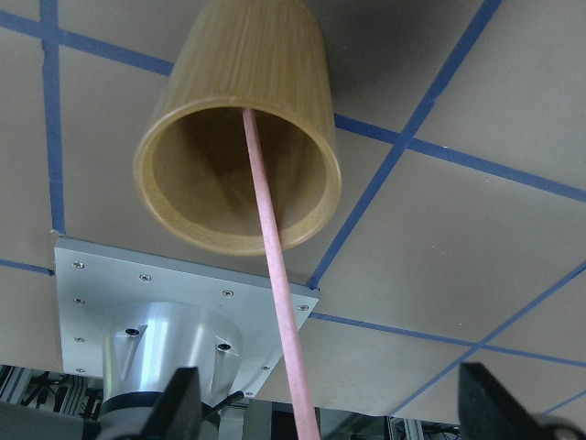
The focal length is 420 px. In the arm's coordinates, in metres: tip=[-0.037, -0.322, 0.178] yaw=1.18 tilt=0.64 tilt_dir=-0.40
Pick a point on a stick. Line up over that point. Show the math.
Stick: pixel (276, 276)
Where the gripper would land: (312, 128)
Gap right in the image ≈ -0.020 m
Gap up in the image ≈ 0.021 m (measured parallel to the ground, though from here the point appears below the landing spot)
Image right, in the arm's axes = (cos(yaw), sin(yaw)) = (cos(1.18), sin(1.18)) = (0.381, 0.925)
Image up, in the arm's axes = (-sin(yaw), cos(yaw)) = (-0.925, 0.381)
Move = gap right × image right + gap up × image up = -0.020 × (0.381, 0.925) + 0.021 × (-0.925, 0.381) = (-0.027, -0.010) m
Goal = tip + move = (-0.037, -0.322) + (-0.027, -0.010) = (-0.064, -0.332) m
Distance to move = √((-0.027)² + (-0.010)²) = 0.029 m
Already lined up (within 0.02 m)? 0.029 ≥ 0.02, so no
